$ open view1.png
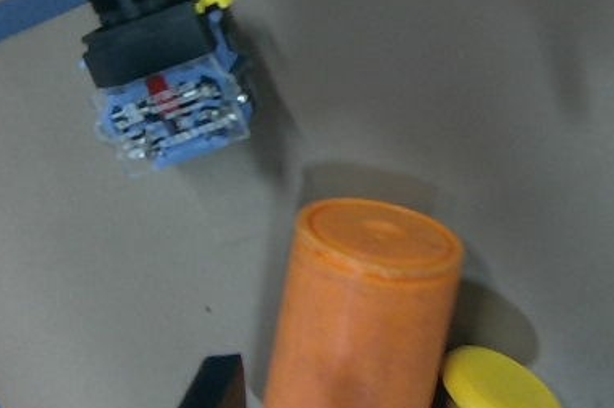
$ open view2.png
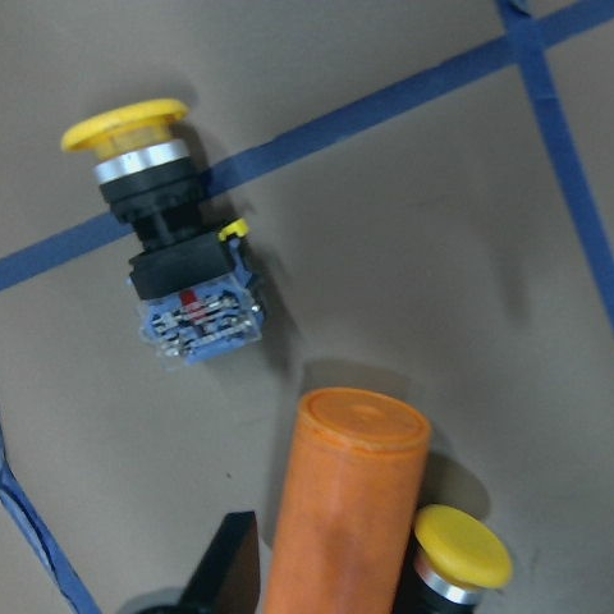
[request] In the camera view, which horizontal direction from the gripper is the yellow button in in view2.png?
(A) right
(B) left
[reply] A
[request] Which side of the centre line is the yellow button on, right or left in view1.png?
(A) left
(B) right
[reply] B
